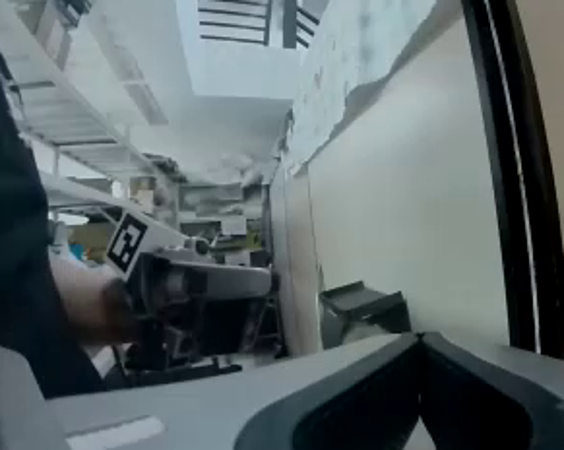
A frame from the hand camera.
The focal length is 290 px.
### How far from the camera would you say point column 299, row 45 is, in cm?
about 304.4 centimeters

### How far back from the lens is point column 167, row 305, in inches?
about 12.2 inches

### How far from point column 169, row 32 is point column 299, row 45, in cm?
about 135.5 centimeters

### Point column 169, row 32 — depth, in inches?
about 99.0 inches

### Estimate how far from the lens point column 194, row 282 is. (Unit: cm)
about 29.0 centimeters

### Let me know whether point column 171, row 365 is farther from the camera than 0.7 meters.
nope

